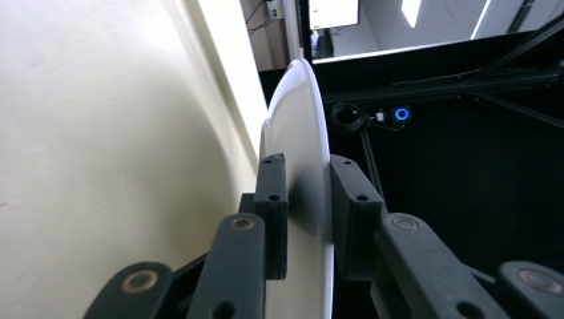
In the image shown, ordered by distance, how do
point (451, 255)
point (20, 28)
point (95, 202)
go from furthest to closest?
point (95, 202), point (20, 28), point (451, 255)

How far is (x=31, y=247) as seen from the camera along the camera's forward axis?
79mm

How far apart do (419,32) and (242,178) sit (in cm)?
331.5

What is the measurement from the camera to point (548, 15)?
1.619 meters

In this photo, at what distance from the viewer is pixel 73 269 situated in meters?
0.092

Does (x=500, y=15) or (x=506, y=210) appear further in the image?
(x=500, y=15)

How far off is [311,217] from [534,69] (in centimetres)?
181.8

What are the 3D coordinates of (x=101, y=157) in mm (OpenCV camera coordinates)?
(-69, -1, 110)

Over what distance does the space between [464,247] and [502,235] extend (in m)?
0.167

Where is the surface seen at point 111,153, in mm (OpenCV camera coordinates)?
(-68, -3, 115)

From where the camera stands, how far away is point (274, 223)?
0.082 meters

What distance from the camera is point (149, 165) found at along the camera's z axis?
0.466 feet

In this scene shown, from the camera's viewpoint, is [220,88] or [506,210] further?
[506,210]

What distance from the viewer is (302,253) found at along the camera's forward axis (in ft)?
0.352

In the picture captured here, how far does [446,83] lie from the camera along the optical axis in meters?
1.426

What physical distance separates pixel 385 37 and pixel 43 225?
4.134 meters

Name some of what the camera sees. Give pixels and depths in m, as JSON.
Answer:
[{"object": "tray", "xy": [100, 133], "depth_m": 0.110}]

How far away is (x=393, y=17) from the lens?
3.396 metres
